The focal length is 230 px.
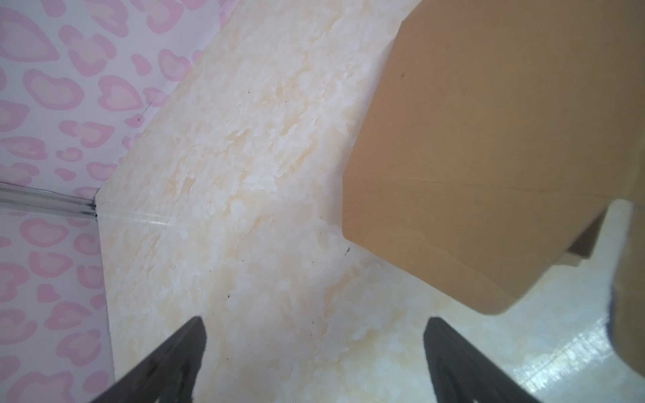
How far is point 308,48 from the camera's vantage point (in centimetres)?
32.1

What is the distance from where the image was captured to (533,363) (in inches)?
6.25

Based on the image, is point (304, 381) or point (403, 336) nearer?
point (403, 336)

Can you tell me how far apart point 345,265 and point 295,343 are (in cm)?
9.5

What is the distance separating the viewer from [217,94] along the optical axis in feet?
1.30

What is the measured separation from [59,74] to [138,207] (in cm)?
24.8

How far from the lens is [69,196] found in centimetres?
54.2

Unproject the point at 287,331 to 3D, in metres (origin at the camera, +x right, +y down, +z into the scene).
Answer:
(-0.030, 0.134, 0.247)

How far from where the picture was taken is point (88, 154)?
0.51m

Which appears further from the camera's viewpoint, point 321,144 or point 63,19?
point 63,19

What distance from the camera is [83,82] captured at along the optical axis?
0.42m

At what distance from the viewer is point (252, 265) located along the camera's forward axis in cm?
28.6

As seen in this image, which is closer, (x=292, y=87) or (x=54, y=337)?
(x=292, y=87)

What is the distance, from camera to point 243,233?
0.999 ft

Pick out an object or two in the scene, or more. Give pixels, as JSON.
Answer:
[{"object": "paper box", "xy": [489, 139]}]

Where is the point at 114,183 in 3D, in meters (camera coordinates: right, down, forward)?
(-0.443, -0.036, 0.504)

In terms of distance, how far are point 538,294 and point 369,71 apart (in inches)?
9.91

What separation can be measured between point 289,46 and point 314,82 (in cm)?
8.6
